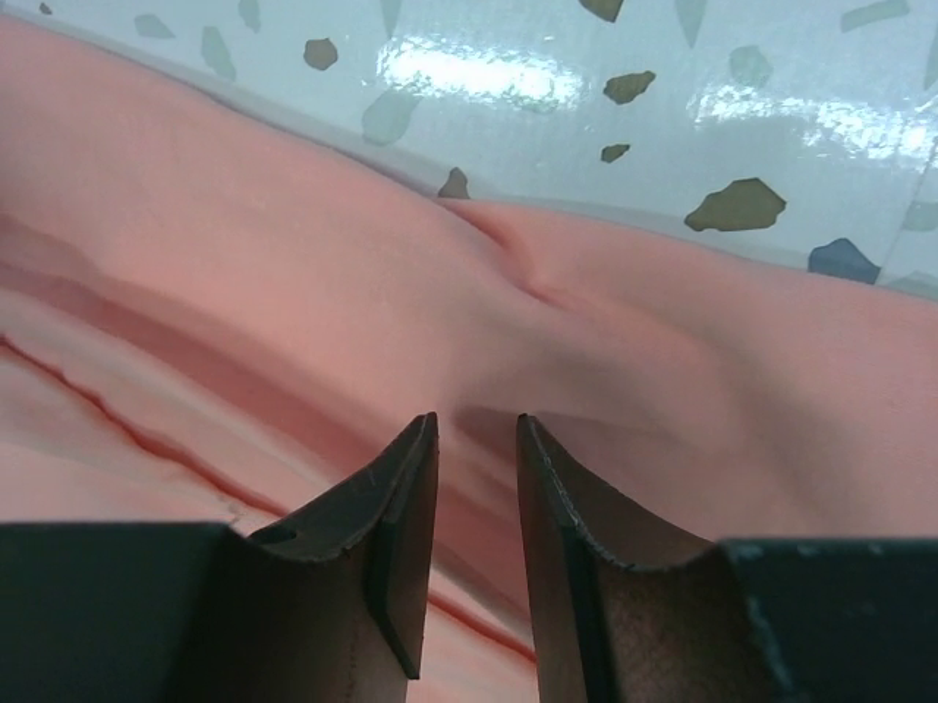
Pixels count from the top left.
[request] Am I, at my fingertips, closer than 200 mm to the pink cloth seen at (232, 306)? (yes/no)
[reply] yes
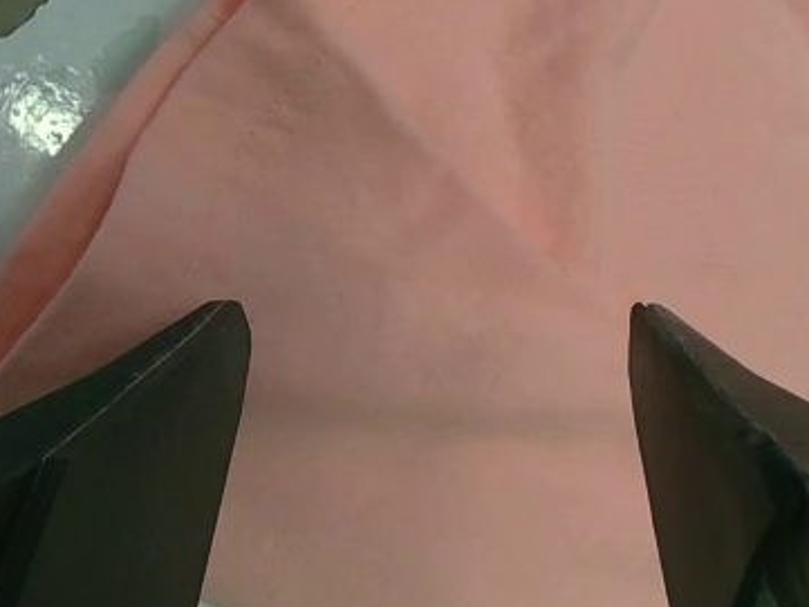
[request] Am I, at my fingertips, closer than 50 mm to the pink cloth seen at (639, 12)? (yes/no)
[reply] no
